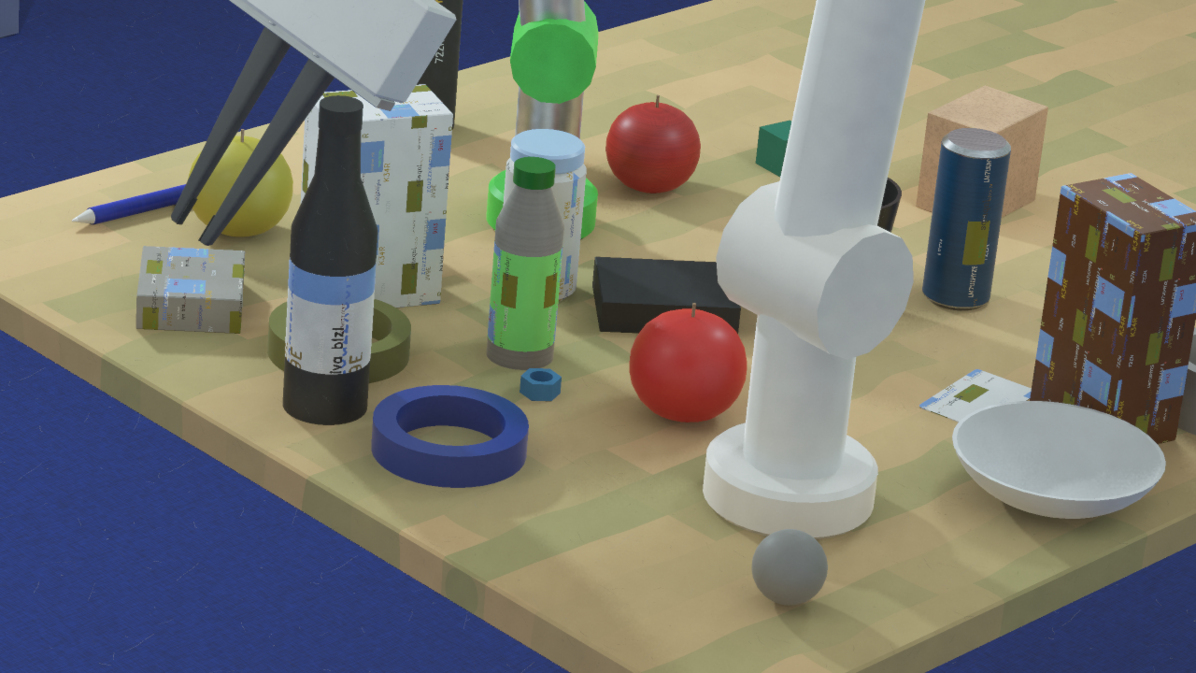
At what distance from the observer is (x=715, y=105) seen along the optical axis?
317.5 centimetres

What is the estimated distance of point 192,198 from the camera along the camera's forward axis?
206.7cm

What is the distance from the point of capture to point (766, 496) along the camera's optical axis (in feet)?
8.087

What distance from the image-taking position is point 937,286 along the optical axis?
2827 mm

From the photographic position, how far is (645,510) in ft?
8.201

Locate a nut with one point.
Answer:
(540,384)

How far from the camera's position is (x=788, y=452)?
2475mm

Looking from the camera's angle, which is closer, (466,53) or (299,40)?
(299,40)

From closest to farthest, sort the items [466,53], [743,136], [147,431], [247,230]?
[247,230]
[743,136]
[147,431]
[466,53]

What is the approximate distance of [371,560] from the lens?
3.957 m

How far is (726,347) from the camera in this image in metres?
2.590

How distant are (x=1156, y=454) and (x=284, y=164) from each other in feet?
2.357

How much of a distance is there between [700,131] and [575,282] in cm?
36.9

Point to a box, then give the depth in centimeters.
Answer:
(1119, 304), 258.6 centimeters

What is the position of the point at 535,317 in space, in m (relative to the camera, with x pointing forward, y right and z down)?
(2.662, -0.045, -0.014)

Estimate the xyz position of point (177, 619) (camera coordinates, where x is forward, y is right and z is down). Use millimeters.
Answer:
(3813, -436, 293)

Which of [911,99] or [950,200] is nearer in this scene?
[950,200]

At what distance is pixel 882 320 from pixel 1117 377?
9.57 inches

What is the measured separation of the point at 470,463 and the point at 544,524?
7.2cm
